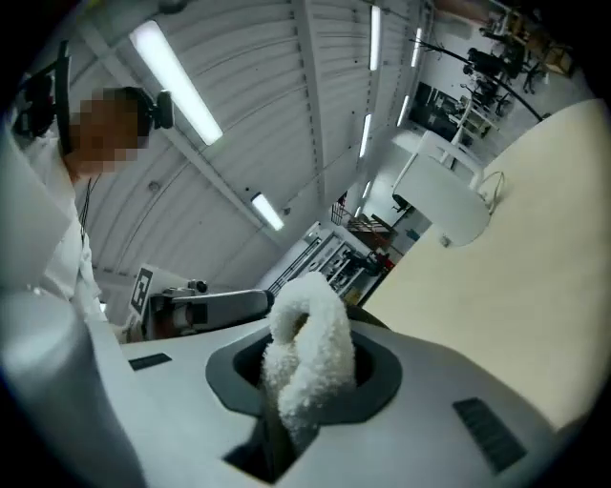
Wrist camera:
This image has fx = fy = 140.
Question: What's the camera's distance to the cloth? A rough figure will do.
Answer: 2 inches

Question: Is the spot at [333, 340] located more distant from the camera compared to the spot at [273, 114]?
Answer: no

